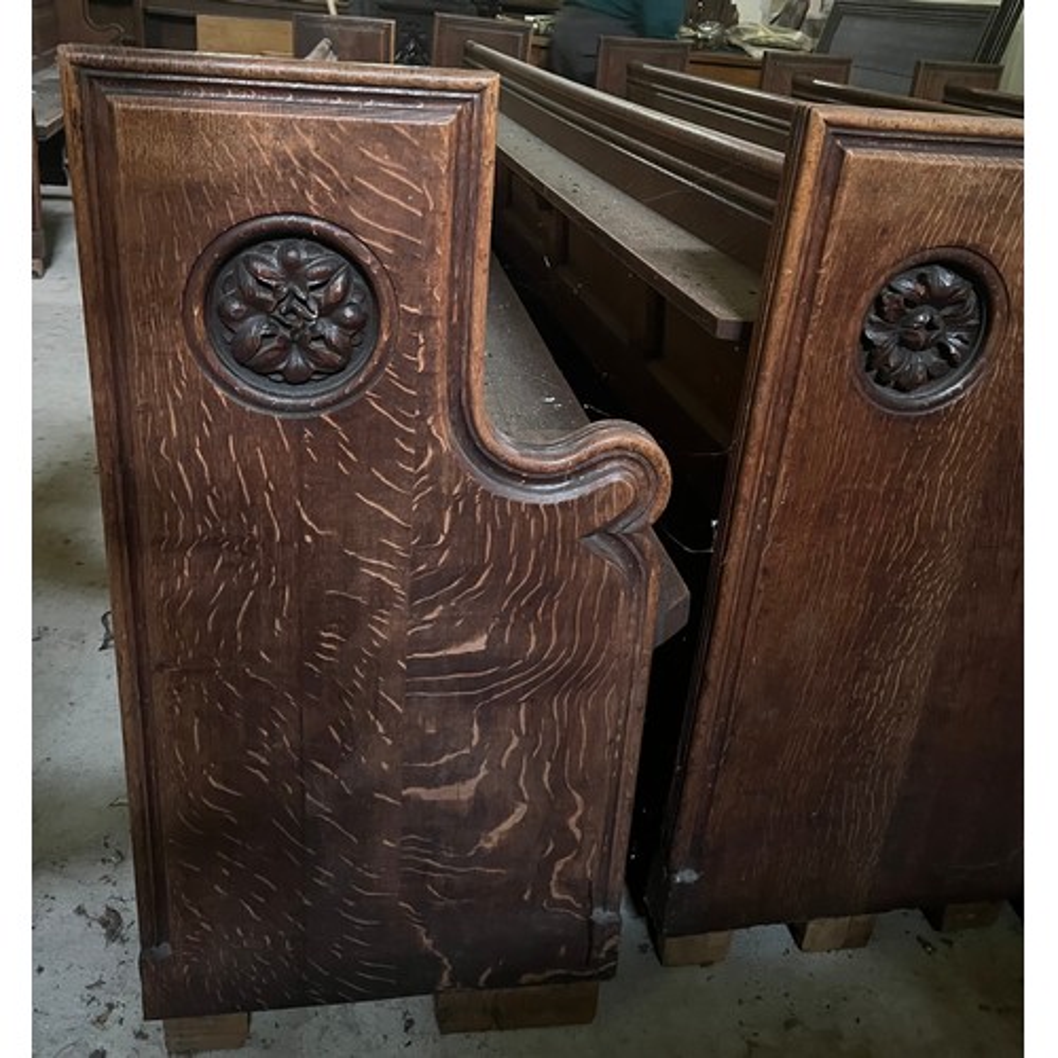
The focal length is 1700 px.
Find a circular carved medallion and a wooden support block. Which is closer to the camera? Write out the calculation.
Circular carved medallion: pixel (286, 312), depth ≈ 139.9 cm
Wooden support block: pixel (517, 1008), depth ≈ 176.7 cm
Depths: 139.9 < 176.7
Closer: circular carved medallion
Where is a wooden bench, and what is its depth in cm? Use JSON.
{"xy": [352, 549], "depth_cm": 149.5}
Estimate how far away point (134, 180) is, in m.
1.35
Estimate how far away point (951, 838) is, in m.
1.82
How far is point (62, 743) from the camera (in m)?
2.16
